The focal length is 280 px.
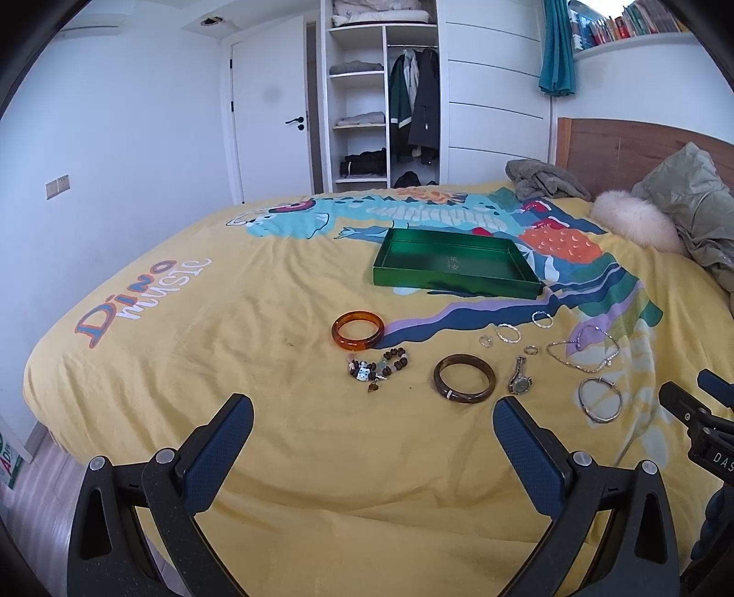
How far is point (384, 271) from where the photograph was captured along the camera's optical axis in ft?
1.574

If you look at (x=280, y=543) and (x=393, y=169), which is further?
(x=393, y=169)

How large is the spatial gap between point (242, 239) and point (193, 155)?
178.5cm

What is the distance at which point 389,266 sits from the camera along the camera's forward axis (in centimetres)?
55.9

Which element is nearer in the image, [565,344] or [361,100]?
[565,344]

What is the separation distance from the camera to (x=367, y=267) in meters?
0.556

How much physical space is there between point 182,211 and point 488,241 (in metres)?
2.146

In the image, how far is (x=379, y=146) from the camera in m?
1.915

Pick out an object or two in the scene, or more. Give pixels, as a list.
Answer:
- brown bangle [464, 372]

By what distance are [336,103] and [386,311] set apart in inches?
72.49

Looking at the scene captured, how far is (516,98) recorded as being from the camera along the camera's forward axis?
3.937 ft

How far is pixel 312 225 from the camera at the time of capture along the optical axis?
797 millimetres

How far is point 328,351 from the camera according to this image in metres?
0.373

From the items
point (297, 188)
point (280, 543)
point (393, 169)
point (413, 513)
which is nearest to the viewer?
point (280, 543)

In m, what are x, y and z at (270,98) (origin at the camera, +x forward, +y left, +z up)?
(1.709, 0.845, 1.753)

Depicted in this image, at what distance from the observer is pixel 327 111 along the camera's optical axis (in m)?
1.419

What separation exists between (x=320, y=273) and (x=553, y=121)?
182.0 centimetres

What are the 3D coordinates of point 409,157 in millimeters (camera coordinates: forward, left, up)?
(1747, -250, 1084)
